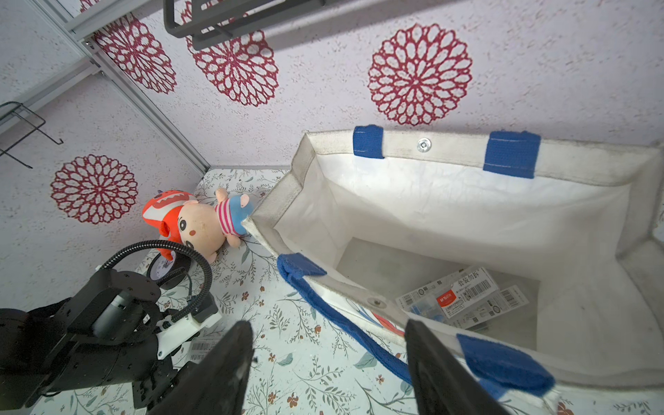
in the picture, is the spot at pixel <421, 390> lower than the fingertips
Yes

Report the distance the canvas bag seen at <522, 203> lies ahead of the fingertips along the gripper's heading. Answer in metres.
0.13 metres

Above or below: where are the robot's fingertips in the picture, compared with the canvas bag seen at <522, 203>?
Below

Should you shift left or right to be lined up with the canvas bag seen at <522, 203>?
Right

